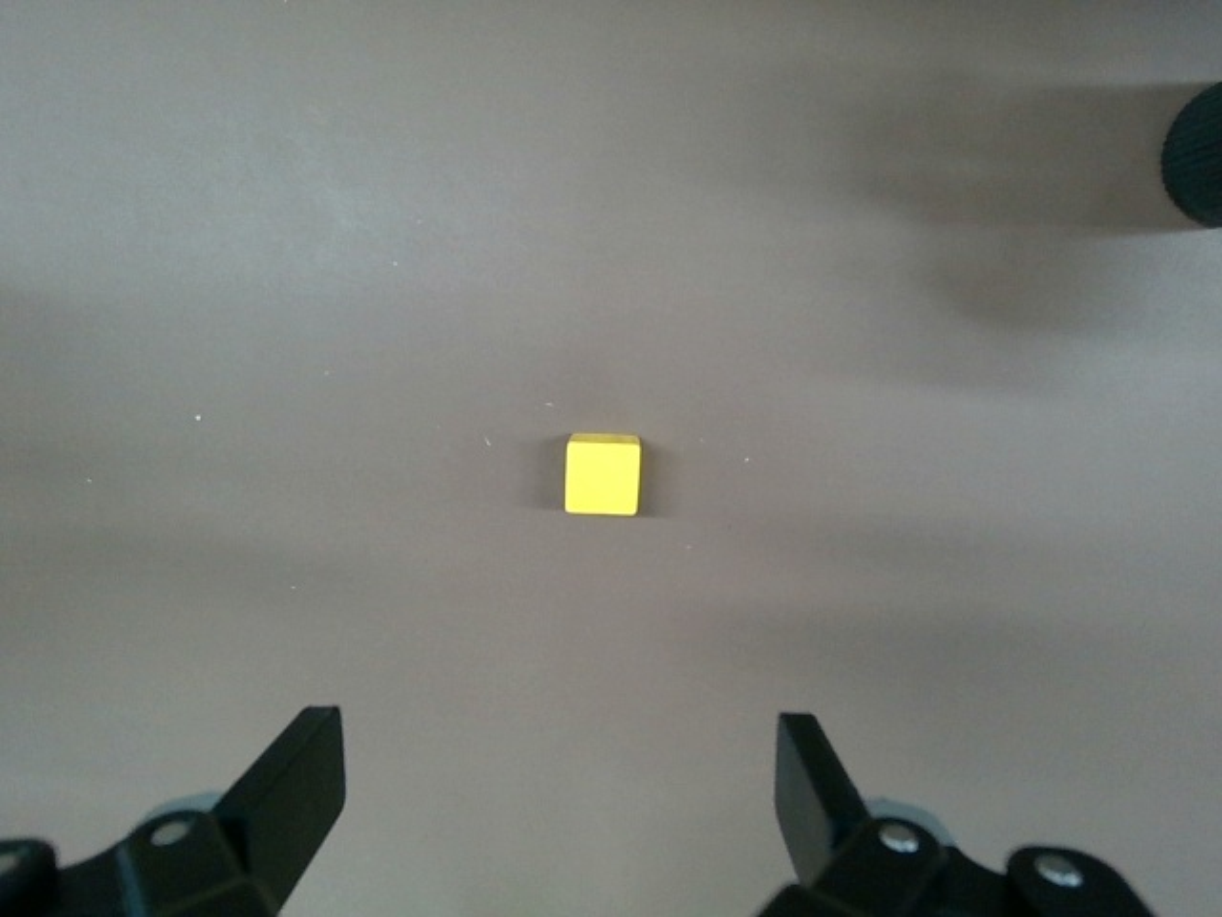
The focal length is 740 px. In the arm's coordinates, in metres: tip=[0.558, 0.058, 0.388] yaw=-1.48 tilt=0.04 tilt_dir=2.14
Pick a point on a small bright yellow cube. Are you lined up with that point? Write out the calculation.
Small bright yellow cube: pixel (604, 459)
Where the gripper would land: (613, 482)
Error right in the picture: about -0.007 m
Error up in the picture: about 0.016 m
Picture right, in the arm's axes = (cos(yaw), sin(yaw)) = (cos(-1.48), sin(-1.48)) = (0.091, -0.996)
Picture up, in the arm's axes = (-sin(yaw), cos(yaw)) = (0.996, 0.091)
Move = error right * picture right + error up * picture up = -0.007 * (0.091, -0.996) + 0.016 * (0.996, 0.091) = (0.015, 0.008) m
Target = tip + move = (0.558, 0.058) + (0.015, 0.008) = (0.573, 0.066) m
Distance to move = sqrt(0.015^2 + 0.008^2) = 0.017 m
Lined up (within 0.02 m)? 0.017 < 0.02, so yes
